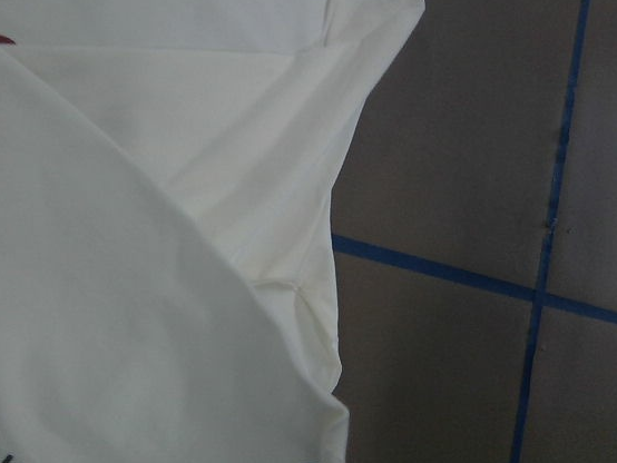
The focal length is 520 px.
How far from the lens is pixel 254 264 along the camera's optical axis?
27.8cm

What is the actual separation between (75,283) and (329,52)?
0.194m

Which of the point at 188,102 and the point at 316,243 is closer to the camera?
the point at 188,102

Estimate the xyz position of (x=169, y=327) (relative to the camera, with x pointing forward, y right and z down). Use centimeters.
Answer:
(23.9, -6.4, 4.5)

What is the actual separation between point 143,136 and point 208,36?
0.068 meters

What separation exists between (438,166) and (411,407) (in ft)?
0.526

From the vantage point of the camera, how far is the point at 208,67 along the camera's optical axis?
0.275m

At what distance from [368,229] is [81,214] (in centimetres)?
16.8

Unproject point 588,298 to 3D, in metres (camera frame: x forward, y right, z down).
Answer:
(0.428, 0.227, 0.055)

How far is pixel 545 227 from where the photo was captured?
40.4 cm

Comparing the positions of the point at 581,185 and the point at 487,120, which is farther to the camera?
the point at 581,185

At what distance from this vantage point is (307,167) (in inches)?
11.72

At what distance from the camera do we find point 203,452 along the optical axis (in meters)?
0.240

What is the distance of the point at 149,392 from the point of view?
240 millimetres

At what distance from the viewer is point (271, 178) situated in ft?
0.941

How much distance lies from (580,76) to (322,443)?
0.381 m

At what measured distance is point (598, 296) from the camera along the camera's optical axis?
0.434 metres

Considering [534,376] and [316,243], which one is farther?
[534,376]

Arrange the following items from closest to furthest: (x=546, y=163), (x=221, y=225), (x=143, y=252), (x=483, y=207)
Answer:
(x=143, y=252)
(x=221, y=225)
(x=483, y=207)
(x=546, y=163)

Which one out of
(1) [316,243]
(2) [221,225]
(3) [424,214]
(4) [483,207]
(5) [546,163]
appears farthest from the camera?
(5) [546,163]

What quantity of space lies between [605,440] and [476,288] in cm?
19.4

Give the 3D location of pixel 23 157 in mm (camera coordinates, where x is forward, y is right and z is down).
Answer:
(228, -128, -33)

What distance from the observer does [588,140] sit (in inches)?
17.02
